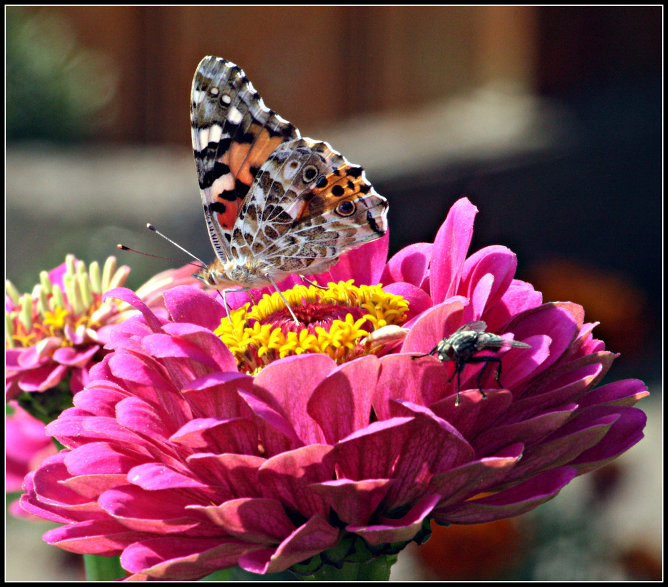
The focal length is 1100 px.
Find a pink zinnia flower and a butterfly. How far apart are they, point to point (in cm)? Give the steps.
Pink zinnia flower: pixel (330, 425), depth ≈ 13.9 cm
Butterfly: pixel (270, 188), depth ≈ 18.2 cm
Difference in the image plane ≈ 3.6 cm
Depth difference = 18.2 - 13.9 = 4.3 cm
Straight-line distance = sqrt(difference in the image plane^2 + depth difference^2) = sqrt(3.6^2 + 4.3^2) = 5.6 cm
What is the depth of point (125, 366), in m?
0.151
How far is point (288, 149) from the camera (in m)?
0.180
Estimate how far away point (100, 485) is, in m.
0.147
